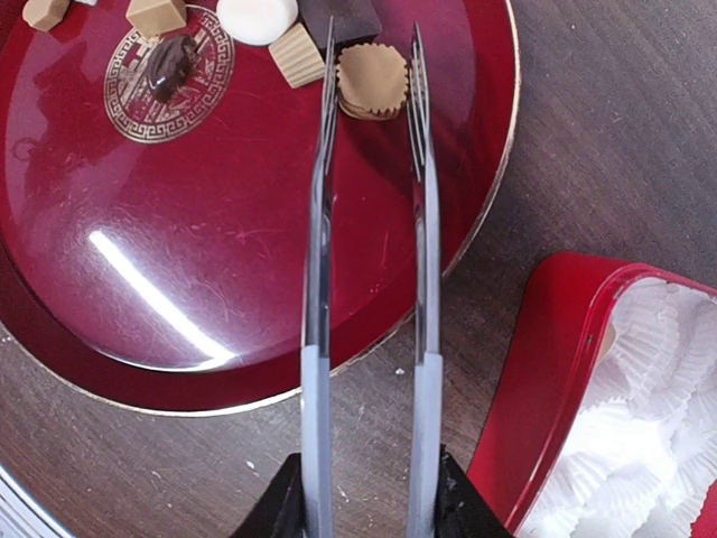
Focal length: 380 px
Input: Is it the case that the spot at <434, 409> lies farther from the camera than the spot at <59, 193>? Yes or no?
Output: No.
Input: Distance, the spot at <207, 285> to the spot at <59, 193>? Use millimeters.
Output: About 98 millimeters.
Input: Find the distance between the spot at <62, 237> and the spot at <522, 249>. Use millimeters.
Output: About 223 millimeters.
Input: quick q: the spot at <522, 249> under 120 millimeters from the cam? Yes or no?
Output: No.
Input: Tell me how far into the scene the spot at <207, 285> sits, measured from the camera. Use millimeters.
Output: About 155 millimeters.
